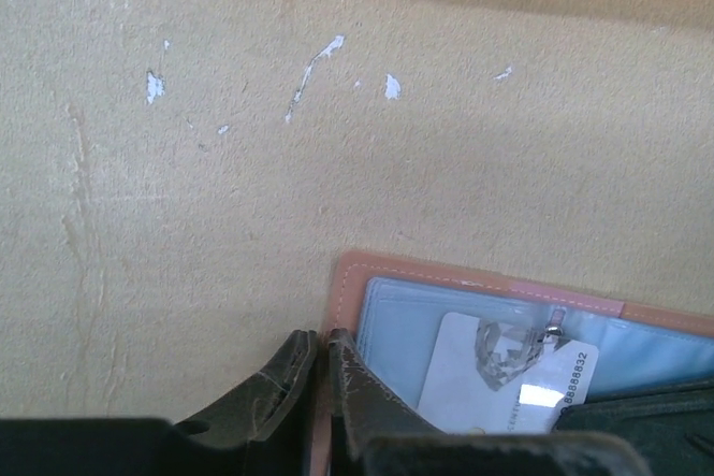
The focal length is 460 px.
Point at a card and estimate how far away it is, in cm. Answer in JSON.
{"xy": [511, 371], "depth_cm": 15.6}
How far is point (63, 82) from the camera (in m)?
0.131
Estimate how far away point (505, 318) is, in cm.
15.6
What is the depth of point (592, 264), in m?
0.161
